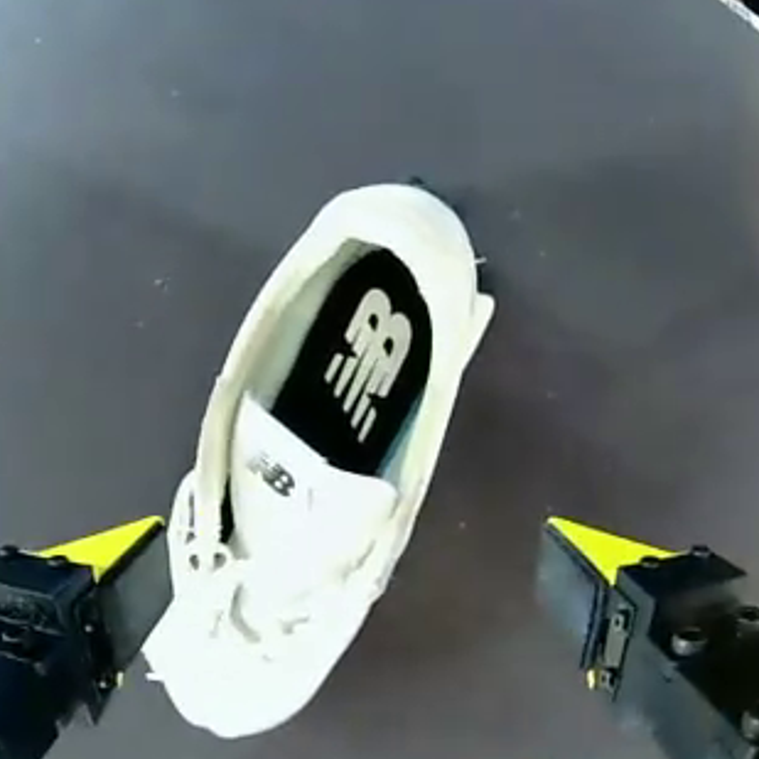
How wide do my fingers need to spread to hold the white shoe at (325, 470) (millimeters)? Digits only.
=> 80
